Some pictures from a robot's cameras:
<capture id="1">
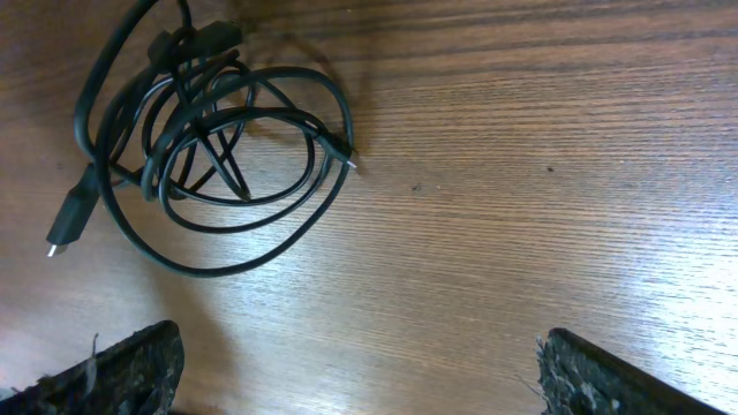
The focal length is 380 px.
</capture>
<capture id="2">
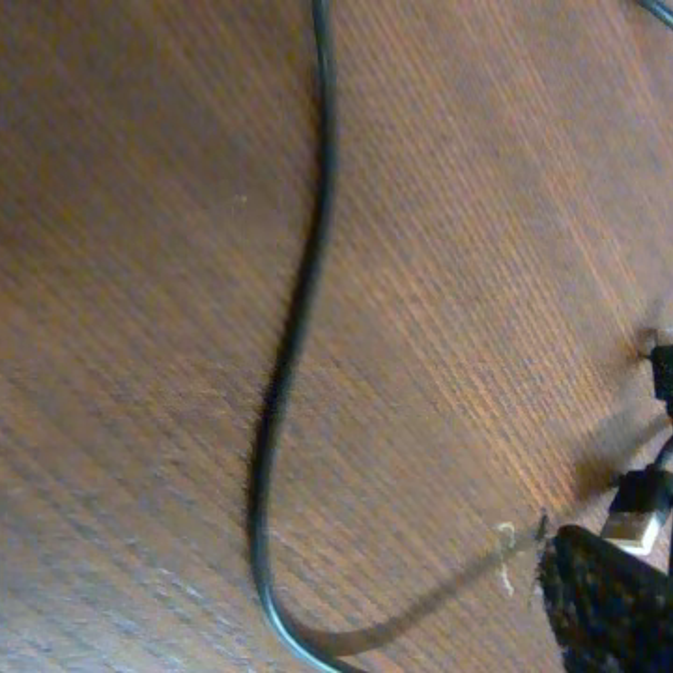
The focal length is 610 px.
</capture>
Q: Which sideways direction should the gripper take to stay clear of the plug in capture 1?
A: right
